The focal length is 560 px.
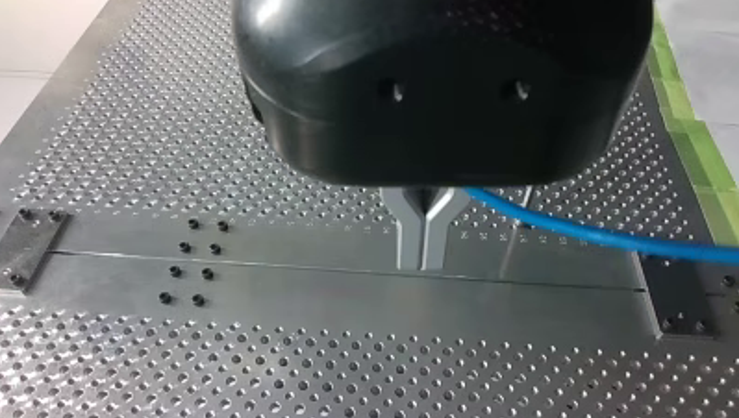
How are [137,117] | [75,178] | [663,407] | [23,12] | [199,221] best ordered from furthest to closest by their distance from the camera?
[23,12]
[137,117]
[75,178]
[199,221]
[663,407]

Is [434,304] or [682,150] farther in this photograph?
[682,150]

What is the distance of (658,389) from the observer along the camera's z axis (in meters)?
0.461

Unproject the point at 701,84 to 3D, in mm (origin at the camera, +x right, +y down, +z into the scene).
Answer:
(446, -168, 759)

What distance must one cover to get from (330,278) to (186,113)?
310 mm

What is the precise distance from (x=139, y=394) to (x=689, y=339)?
47.2 centimetres

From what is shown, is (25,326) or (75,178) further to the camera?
(75,178)

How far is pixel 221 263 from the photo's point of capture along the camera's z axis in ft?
1.794

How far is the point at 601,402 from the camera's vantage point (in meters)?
0.453

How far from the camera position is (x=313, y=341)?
491mm

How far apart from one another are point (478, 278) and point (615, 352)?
135mm

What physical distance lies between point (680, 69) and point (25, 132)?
2.775 ft

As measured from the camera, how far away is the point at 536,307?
1.687ft

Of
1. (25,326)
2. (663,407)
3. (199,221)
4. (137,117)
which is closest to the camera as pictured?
(663,407)

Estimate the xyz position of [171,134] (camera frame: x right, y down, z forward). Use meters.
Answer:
(-0.234, -0.089, 0.675)

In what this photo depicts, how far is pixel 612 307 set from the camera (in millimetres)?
516

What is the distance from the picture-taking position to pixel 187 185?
617 mm

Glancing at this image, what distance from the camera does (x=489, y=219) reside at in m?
0.588

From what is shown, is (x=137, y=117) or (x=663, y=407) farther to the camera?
(x=137, y=117)

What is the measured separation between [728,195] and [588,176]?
0.495 ft

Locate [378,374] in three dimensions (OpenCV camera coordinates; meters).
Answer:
(0.008, 0.139, 0.468)

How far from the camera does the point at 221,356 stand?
1.574 ft

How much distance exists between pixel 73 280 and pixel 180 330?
0.403 ft
